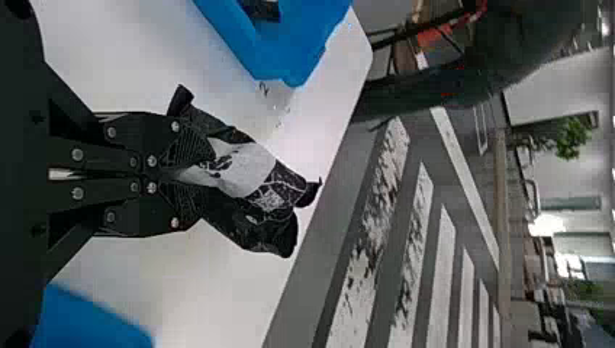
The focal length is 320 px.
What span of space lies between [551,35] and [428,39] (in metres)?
2.993

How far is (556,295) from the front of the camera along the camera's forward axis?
7347 mm

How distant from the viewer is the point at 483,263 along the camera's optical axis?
5.019m

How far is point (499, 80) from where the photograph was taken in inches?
49.90

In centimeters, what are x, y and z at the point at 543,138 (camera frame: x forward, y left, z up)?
(775.2, -572.9, 84.6)

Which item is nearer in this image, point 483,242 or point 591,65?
point 483,242

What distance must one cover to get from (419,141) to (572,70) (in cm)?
681.9

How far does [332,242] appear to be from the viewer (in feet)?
6.278

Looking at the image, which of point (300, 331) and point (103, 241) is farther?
point (300, 331)

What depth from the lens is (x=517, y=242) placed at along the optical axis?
6937mm

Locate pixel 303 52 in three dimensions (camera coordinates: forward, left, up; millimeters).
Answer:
(464, 13, 177)

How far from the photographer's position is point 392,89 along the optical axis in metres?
1.595

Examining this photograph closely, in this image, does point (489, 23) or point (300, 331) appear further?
point (300, 331)

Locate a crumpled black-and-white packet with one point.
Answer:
[250, 170]

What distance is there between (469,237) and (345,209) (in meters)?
3.170

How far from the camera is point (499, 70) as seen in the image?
124.2cm

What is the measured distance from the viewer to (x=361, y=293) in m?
2.032

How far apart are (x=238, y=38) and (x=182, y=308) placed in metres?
0.325
